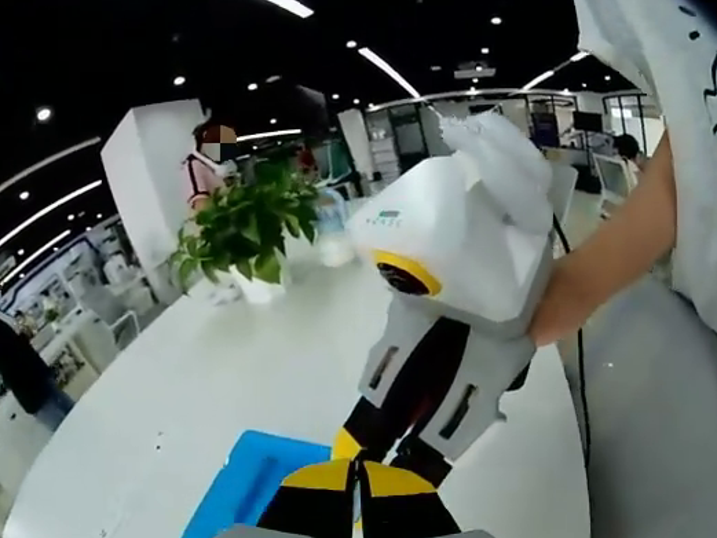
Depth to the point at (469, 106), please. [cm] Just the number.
499.1

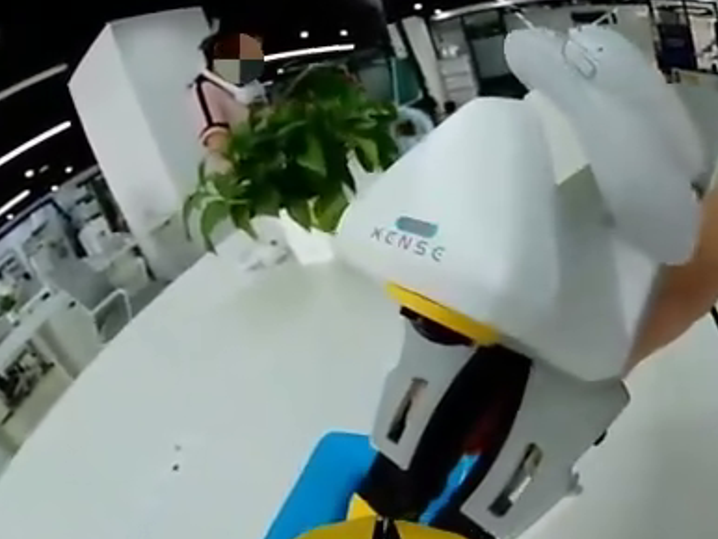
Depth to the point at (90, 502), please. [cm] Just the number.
36.5

